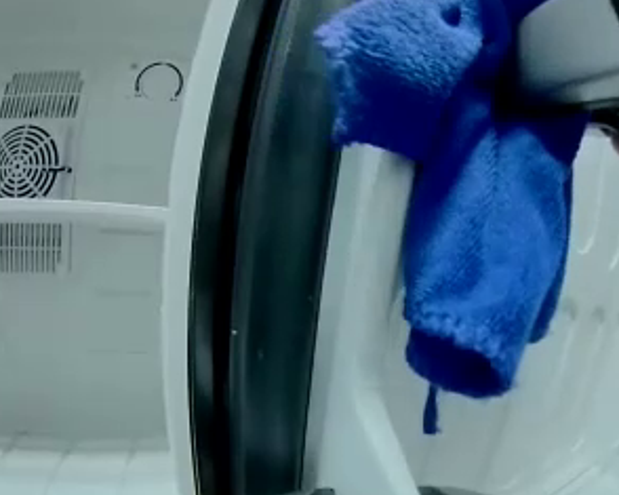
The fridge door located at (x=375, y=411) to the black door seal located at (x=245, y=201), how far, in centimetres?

roughly 7.7 cm

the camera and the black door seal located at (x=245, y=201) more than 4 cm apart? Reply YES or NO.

YES

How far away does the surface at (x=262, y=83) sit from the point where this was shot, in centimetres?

roughly 9.7 cm

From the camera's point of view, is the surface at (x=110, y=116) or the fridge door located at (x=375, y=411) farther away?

the surface at (x=110, y=116)

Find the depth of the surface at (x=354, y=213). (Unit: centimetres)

roughly 9.2 cm

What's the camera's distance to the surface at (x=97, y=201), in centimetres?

roughly 29.7 cm

